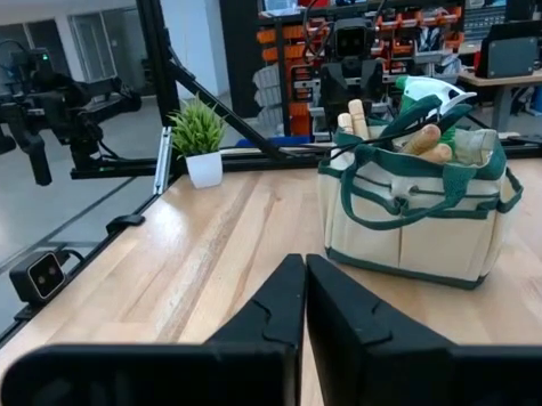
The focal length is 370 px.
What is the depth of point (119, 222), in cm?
60.6
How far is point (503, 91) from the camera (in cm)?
214.5
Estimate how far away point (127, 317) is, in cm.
40.1
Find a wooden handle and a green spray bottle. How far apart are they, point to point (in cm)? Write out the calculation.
Wooden handle: at (425, 140), depth ≈ 32.0 cm
Green spray bottle: at (419, 87), depth ≈ 40.5 cm
Difference in the image plane ≈ 8.0 cm
Depth difference = 40.5 − 32.0 = 8.5 cm
Distance = √(difference in the image plane² + depth difference²) = √(8.0² + 8.5²) = 11.7 cm
